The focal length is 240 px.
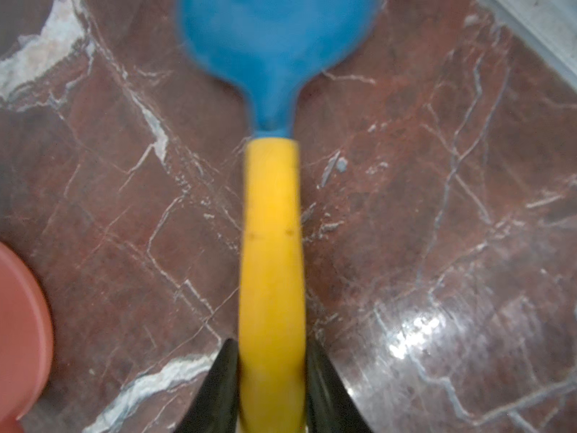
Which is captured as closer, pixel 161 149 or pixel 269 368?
pixel 269 368

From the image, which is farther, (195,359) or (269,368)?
(195,359)

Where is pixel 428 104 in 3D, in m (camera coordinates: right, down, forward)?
(0.051, -0.038, 0.092)

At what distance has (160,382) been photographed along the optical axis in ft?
0.355

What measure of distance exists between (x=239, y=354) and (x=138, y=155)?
8.5 centimetres

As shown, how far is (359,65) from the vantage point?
3.64 inches

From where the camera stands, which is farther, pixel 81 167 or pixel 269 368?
pixel 81 167

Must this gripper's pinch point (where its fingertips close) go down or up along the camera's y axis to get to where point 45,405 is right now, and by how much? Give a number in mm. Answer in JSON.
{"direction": "down", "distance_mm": 39}

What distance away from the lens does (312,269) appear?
0.326 feet

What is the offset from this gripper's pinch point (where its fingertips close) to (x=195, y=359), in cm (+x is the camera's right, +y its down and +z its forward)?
(-3.5, 1.0, 1.0)

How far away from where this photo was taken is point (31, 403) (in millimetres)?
108

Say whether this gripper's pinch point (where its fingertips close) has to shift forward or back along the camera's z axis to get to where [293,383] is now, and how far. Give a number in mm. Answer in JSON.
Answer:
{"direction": "back", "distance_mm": 22}

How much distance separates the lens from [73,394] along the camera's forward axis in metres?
0.112

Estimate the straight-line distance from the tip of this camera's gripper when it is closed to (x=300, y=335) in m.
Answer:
0.026

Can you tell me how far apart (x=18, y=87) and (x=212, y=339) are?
0.139m

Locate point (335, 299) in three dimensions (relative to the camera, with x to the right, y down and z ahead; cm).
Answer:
(1.8, 3.1, 10.0)

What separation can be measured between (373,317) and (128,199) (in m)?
0.113

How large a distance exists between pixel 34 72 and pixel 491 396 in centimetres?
22.8

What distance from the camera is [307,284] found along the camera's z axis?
0.100 metres

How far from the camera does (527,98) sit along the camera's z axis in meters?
0.090

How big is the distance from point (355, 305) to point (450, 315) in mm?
35

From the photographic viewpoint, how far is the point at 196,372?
0.106m

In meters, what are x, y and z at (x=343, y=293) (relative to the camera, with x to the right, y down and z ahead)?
(0.022, 0.029, 0.099)

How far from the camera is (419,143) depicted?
93 mm

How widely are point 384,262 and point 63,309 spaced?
0.484ft
